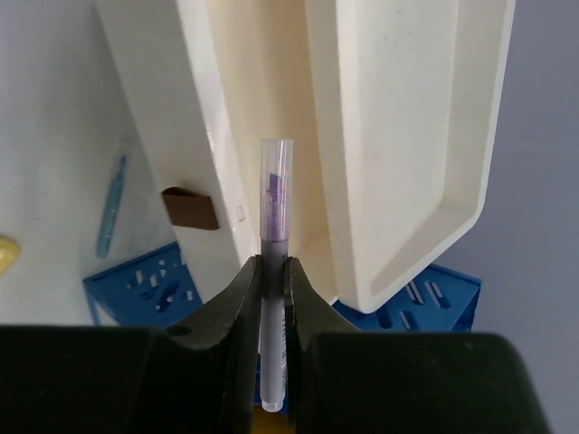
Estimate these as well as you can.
Can you measure the surface at (x=419, y=54) to the surface at (x=240, y=241)? Roughly is fine. Don't use digits.
One hundred ninety-four millimetres.
More than 400 millimetres between the camera and the surface at (x=83, y=13)?
No.
Depth comparison between the surface at (x=206, y=193) and the surface at (x=71, y=220): which is farther?
The surface at (x=71, y=220).
Which lies at a shorter distance from the camera: the surface at (x=357, y=79) or the surface at (x=472, y=171)?
The surface at (x=357, y=79).
what depth is the surface at (x=240, y=241) at
Roughly is fine. Don't use digits.
One hundred ninety-five millimetres.
Compute the depth of the surface at (x=419, y=54) in camera coordinates. Roughly is fine. Don't use digits.
Two hundred sixty millimetres.
